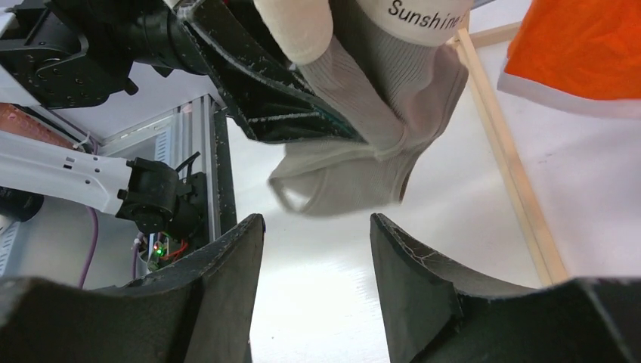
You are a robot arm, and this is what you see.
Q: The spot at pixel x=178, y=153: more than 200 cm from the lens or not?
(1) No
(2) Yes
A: 1
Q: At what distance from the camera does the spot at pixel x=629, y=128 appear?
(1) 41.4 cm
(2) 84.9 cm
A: 1
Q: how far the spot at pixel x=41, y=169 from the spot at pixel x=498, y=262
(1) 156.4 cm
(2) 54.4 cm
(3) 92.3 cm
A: 2
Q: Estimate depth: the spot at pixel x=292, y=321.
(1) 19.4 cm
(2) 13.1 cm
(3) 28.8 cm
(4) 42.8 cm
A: 4
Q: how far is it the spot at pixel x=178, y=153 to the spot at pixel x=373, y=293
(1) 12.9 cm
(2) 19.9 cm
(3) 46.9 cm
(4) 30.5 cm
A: 3
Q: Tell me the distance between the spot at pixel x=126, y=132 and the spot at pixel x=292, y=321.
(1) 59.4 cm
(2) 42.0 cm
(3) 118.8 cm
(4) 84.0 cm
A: 1
